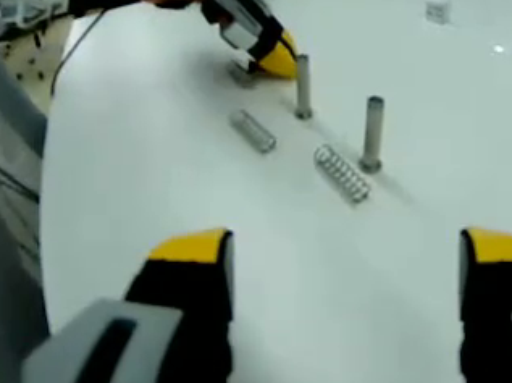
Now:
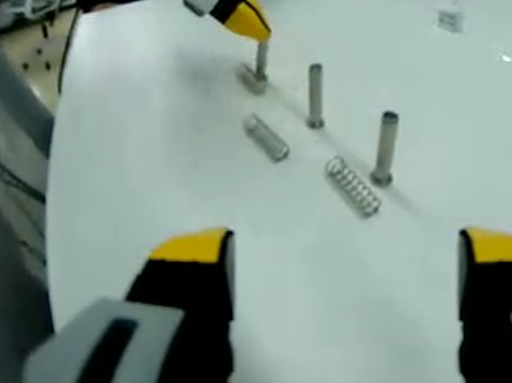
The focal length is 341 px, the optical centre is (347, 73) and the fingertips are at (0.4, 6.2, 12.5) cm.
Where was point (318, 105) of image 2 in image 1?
[306, 96]
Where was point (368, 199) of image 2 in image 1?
[357, 186]
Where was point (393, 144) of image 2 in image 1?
[380, 130]
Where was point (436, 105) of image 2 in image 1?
[428, 98]
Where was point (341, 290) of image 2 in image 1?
[334, 278]
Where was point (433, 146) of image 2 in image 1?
[423, 134]
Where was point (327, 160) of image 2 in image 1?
[315, 149]
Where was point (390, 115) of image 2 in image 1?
[375, 100]
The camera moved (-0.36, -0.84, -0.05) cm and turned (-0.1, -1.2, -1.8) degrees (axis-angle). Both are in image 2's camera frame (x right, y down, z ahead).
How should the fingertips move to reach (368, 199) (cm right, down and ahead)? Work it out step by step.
In image 1: (357, 186)
Lens distortion: too large to triangulate
Estimated depth ~ 21.7 cm
Right of the camera ~ 1.4 cm
Down from the camera ~ 8.5 cm
Offset = (right, down, depth) - fingertips = (1.4, 8.5, 21.7) - (0.4, 6.2, 12.5) = (1.0, 2.3, 9.2) cm
Between the fingers? no
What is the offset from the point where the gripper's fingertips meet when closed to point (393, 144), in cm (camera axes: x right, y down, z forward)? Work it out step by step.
In image 1: (380, 130)
Lens distortion: too large to triangulate
Estimated depth ~ 22.5 cm
Right of the camera = (x - centre x) * depth / focal length = (393 - 347) * 22.5 / 341 = 3.0 cm
Down from the camera = (y - centre y) * depth / focal length = (144 - 73) * 22.5 / 341 = 4.7 cm
Offset = (right, down, depth) - fingertips = (3.0, 4.7, 22.5) - (0.4, 6.2, 12.5) = (2.6, -1.5, 10.0) cm
Between the fingers? no
